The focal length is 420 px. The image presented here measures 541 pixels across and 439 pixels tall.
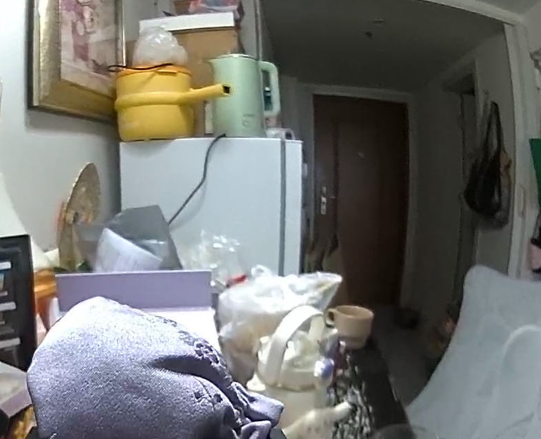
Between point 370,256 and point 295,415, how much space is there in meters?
3.654

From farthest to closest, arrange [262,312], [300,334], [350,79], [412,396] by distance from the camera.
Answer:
[350,79], [412,396], [262,312], [300,334]

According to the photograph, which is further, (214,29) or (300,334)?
(214,29)

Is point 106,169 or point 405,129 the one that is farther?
point 405,129

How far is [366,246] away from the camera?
3955 mm

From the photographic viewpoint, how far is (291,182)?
44.91 inches

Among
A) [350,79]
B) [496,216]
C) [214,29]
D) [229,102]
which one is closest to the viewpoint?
[229,102]

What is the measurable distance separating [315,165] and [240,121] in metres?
2.872

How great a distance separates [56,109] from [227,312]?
660mm

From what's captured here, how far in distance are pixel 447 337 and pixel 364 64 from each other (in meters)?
2.041

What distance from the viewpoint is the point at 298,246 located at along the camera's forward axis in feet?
3.803

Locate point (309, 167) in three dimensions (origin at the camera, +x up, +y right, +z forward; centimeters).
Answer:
(48.9, 37.8, 398.0)

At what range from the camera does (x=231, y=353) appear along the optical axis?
0.567 meters

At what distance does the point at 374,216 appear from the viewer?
3.932 metres

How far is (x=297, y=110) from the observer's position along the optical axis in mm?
3895

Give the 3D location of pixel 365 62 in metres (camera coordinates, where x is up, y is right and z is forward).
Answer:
(1.219, 0.777, 3.079)

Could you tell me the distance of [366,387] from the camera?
696 mm

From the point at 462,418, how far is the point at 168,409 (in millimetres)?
851

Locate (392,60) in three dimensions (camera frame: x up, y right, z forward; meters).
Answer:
(1.193, 0.948, 2.913)

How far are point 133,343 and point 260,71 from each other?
1.199 m

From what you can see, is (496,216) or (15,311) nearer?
(15,311)

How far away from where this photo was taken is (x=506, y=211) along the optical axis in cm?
192.8

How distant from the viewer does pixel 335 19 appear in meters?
2.219
